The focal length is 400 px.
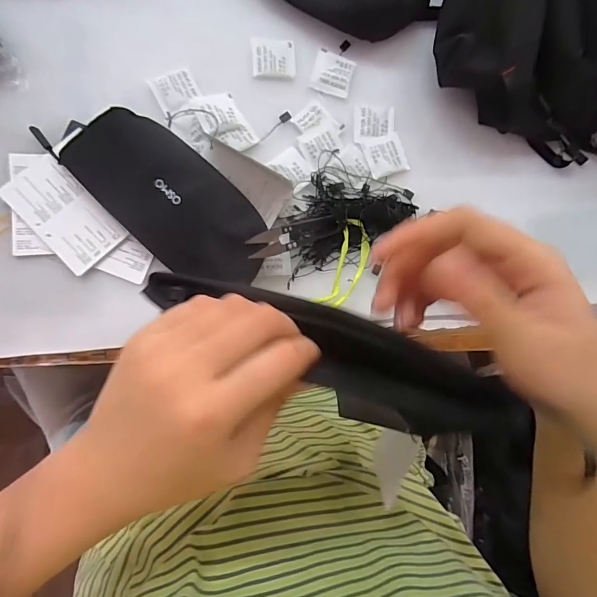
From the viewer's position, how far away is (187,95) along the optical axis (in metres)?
0.373

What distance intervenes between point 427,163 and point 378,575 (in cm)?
35.9

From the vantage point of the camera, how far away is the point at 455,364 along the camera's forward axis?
7.20 inches

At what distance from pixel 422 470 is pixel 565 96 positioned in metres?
0.382

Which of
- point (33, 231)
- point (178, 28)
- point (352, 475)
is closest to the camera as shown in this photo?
point (352, 475)

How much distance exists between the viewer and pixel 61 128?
355 mm

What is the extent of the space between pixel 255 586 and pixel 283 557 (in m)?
0.025

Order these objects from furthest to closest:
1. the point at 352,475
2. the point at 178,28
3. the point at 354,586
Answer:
1. the point at 178,28
2. the point at 352,475
3. the point at 354,586

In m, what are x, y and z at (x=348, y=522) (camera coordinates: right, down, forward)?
(0.033, 0.151, 0.269)

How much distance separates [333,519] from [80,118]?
1.289ft

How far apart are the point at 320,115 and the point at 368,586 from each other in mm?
376

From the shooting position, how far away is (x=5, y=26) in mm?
352

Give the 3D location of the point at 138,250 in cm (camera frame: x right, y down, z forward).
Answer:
(-14.2, -4.3, 35.5)

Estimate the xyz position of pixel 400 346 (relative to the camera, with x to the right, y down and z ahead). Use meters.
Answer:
(0.049, 0.023, 0.192)

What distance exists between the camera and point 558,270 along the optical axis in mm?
172

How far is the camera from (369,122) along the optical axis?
39.1cm

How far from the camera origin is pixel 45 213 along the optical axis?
1.137 feet

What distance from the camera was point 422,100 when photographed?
0.401 m

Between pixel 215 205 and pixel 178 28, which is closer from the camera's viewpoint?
pixel 215 205

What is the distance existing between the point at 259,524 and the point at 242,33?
1.394 ft

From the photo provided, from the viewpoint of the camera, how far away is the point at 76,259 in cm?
34.3

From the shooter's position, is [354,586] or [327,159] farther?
[327,159]

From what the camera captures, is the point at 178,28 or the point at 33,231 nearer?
the point at 33,231
